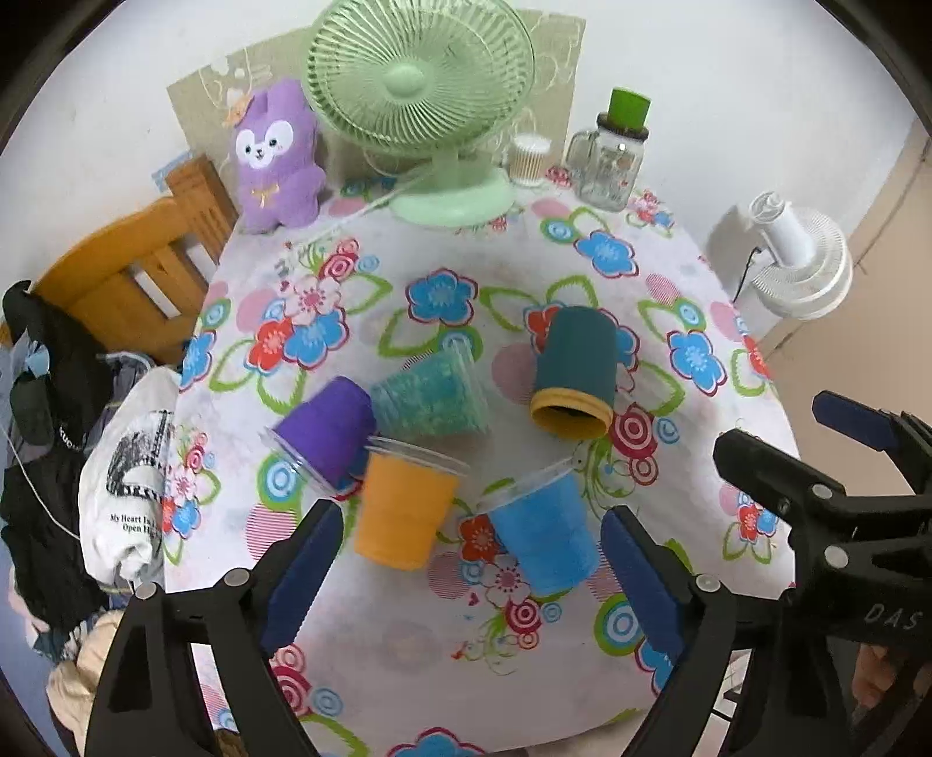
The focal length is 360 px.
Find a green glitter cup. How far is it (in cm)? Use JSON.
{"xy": [435, 398], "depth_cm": 24.9}
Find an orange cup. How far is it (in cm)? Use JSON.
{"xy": [409, 487], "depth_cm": 22.0}
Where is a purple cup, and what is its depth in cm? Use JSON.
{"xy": [325, 432], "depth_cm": 24.0}
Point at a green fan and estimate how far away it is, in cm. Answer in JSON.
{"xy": [441, 103], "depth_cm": 23.0}
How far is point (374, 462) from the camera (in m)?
0.23
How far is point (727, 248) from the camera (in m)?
0.70
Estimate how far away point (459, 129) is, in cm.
26.4
